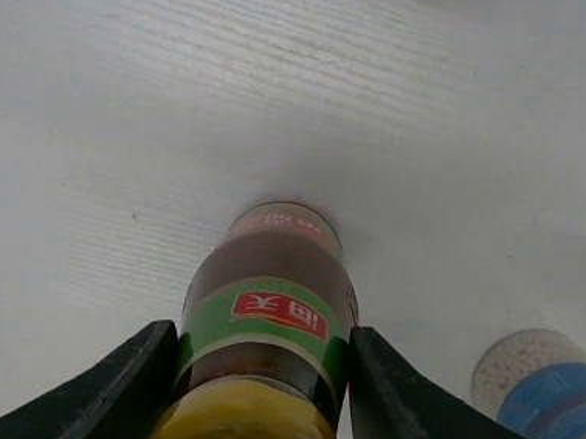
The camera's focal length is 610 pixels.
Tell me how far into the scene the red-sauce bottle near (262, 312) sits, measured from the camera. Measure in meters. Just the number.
0.116
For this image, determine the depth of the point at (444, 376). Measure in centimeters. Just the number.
29.3
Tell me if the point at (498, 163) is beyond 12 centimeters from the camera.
yes
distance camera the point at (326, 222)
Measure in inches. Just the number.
10.7
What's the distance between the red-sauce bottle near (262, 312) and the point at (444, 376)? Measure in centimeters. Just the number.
20.3
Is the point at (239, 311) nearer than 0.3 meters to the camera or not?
yes
